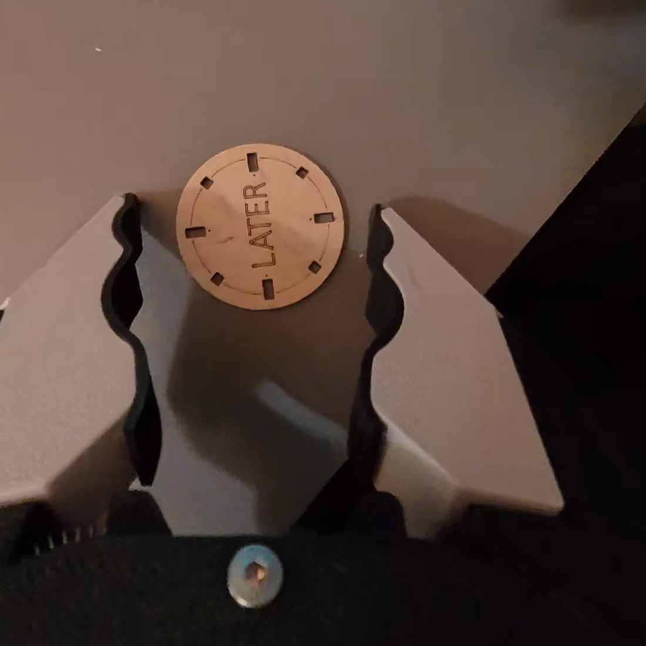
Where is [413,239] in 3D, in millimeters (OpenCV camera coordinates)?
(21, -21, 117)

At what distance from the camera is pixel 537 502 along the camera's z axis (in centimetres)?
6.9

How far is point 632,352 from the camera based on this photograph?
0.161 m

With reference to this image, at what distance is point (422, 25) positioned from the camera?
0.505 feet

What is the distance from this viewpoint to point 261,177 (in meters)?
0.145

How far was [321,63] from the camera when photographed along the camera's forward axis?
0.488 feet

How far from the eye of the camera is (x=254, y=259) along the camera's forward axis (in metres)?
0.146

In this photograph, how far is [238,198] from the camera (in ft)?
0.473

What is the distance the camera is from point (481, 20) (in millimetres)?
157

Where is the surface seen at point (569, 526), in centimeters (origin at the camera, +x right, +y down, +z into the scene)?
(2.9, 2.4, 6.8)

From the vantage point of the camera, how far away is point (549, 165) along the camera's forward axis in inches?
6.44

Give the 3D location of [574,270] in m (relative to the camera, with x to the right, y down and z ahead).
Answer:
(0.084, -0.020, 0.174)
